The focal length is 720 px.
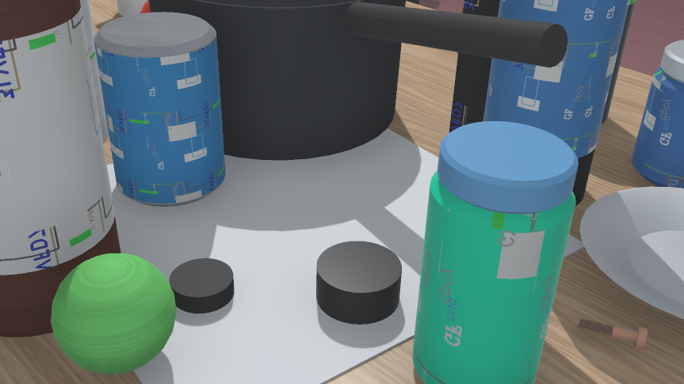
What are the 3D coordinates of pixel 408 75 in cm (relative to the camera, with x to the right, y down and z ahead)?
(6.3, -11.0, 68.6)

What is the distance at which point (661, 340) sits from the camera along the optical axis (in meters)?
0.38

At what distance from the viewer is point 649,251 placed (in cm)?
44.2

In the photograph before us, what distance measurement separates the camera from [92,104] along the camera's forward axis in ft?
1.15

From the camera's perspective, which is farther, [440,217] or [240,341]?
[240,341]

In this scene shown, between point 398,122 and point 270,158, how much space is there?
0.12 meters

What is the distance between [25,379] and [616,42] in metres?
0.37

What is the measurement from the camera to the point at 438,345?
0.33 m

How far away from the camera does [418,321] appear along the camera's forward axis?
338 mm

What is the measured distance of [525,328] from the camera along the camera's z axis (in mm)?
310

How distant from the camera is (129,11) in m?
0.79

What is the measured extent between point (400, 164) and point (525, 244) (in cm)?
25.6

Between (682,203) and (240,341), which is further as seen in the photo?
(682,203)

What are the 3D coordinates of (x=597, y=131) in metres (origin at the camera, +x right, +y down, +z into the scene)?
(0.164, -0.039, 0.467)

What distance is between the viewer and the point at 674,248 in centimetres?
44.5

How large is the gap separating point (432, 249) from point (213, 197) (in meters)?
0.22

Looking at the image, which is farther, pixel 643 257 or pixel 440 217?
pixel 643 257
